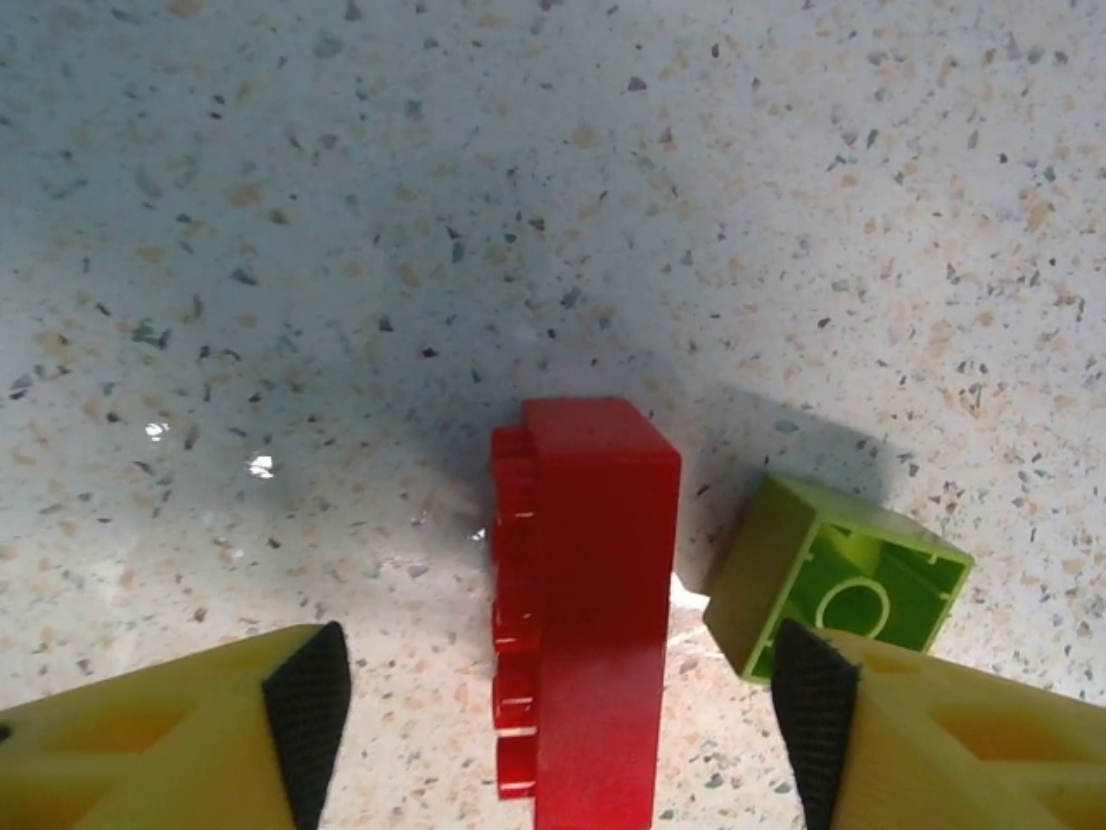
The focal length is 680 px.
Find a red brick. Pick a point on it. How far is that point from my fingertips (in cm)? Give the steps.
Where the fingertips would meet: at (562, 661), depth ~ 9.3 cm
Red brick: at (579, 606), depth ~ 9.3 cm
Ahead = object depth - fingertip depth = 9.3 - 9.3 = 0.0 cm
Right of the fingertips ~ 0.2 cm
Down from the fingertips ~ -0.8 cm
Distance = sqrt(ahead**2 + right**2 + down**2) = sqrt(0.0**2 + 0.2**2 + (-0.8)**2) = 0.8 cm
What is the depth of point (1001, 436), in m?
0.132
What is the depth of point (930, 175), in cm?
11.7
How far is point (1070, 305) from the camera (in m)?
0.127
